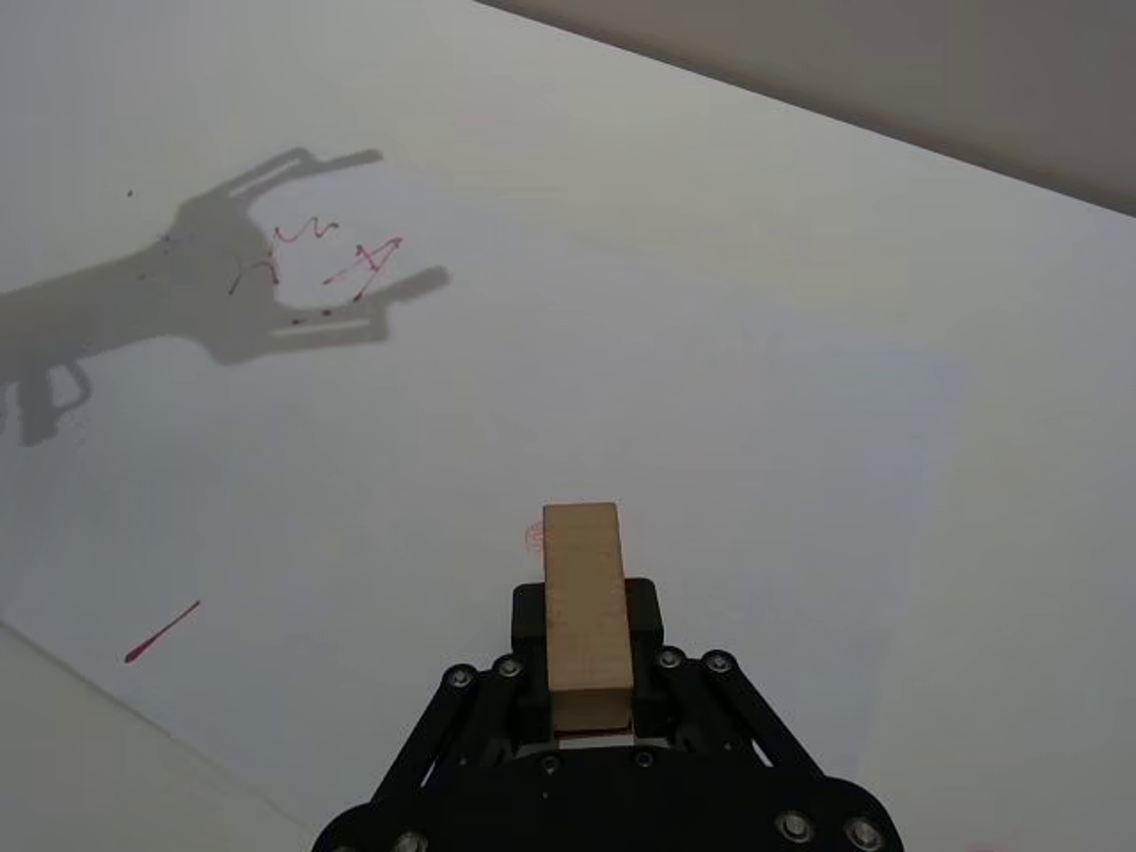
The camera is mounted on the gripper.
The estimated width of the stamp is 1.8 cm.
The length of the stamp is about 5.1 cm.
Relative to the camera, the short red dash sits at a depth of 17.9 cm.
The stamp has a depth from the camera of 15.3 cm.
